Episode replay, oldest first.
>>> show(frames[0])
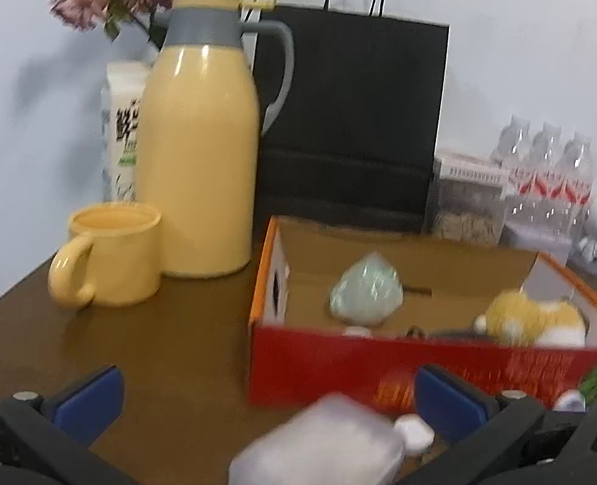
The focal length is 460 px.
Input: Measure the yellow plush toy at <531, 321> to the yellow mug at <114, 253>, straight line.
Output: 39 cm
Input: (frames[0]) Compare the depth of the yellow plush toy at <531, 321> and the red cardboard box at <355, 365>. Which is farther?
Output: the yellow plush toy
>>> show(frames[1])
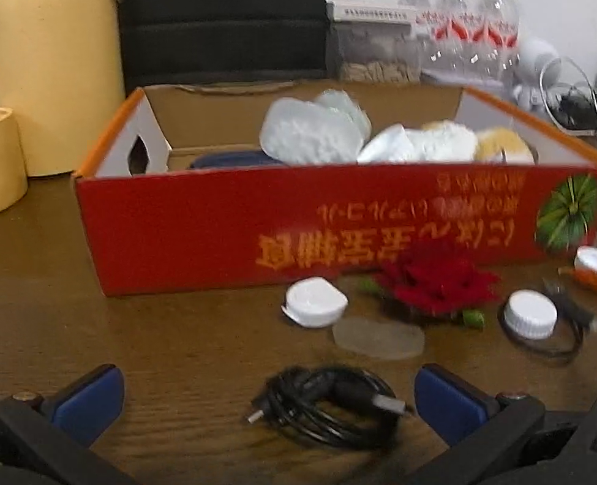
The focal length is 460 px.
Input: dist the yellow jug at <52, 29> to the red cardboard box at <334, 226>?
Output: 32 cm
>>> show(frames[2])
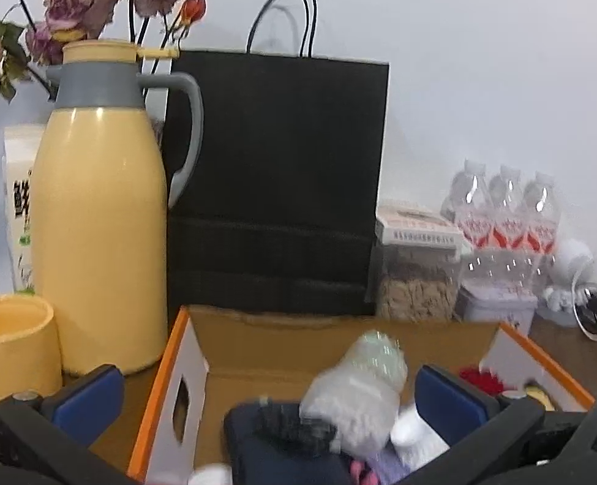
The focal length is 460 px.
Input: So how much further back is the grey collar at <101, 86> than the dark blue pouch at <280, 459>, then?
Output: 10 cm
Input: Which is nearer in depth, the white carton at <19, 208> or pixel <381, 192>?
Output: the white carton at <19, 208>
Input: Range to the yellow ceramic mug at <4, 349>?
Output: 30 cm
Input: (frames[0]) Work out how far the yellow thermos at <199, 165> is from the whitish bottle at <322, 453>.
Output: 33 cm
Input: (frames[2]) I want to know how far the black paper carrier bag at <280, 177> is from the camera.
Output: 53 cm
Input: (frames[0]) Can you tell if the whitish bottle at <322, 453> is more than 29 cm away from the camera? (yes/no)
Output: no
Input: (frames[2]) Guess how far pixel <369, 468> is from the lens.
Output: 29 cm
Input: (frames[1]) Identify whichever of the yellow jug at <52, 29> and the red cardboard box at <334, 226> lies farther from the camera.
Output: the yellow jug
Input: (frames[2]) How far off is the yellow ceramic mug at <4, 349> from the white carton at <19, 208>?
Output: 20 cm
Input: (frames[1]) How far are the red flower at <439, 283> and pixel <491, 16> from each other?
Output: 57 cm
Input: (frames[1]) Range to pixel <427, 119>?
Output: 45 cm
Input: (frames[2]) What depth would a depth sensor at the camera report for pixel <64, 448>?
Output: 7 cm
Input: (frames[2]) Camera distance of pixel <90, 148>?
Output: 36 cm
